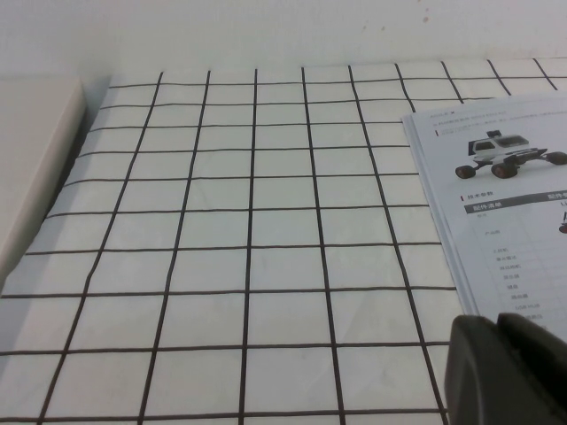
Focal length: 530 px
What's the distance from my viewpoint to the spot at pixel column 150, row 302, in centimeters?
33.9 cm
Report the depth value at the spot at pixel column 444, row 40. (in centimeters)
57.2 cm
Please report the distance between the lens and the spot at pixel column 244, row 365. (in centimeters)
30.1 cm
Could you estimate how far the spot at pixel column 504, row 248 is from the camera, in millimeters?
357 mm
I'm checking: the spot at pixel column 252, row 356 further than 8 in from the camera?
yes
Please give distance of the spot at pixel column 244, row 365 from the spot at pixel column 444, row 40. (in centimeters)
43.1 cm
